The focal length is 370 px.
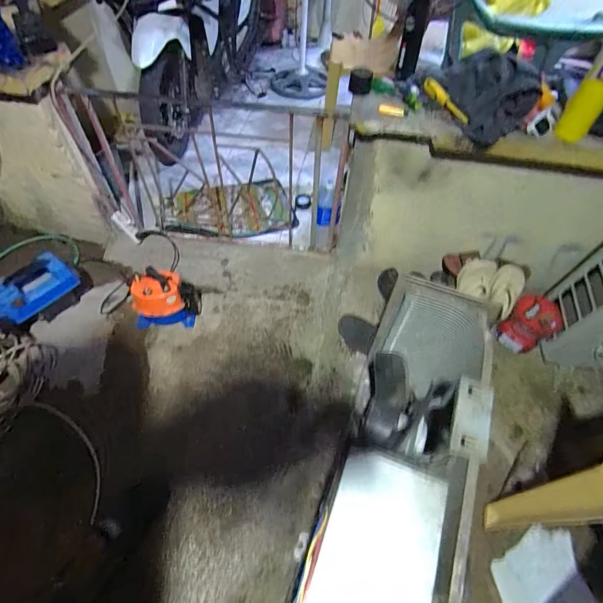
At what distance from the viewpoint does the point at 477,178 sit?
3.611ft

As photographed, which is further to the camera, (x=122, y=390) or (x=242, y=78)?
(x=242, y=78)

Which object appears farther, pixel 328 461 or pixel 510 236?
pixel 510 236

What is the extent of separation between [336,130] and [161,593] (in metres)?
2.102

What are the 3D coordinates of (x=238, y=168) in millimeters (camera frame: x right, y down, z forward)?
(-312, -653, 1797)

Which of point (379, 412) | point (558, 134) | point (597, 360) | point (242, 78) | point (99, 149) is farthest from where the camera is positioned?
point (242, 78)

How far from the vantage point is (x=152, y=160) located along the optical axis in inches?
73.58

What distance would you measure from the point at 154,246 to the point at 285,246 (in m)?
0.567

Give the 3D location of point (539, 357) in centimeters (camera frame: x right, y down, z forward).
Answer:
(83.6, 19.5, 128.3)

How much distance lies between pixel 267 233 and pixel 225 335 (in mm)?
509

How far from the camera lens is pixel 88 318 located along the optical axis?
141.4 cm

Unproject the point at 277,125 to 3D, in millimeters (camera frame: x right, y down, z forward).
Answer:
(-142, -1052, 2190)

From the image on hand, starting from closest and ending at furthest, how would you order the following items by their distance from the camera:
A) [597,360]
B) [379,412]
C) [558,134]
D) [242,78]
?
[379,412] < [558,134] < [597,360] < [242,78]

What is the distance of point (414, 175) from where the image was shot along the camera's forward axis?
112.7 centimetres

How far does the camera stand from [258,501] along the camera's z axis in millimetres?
1044

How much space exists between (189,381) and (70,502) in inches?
17.76

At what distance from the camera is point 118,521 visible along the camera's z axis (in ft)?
3.269

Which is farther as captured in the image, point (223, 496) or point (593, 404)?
point (593, 404)

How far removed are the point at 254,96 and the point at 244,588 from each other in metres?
2.420

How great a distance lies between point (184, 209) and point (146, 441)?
910mm

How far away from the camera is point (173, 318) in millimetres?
1344

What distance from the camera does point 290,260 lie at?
154.9cm

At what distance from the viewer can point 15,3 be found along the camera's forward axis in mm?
1169
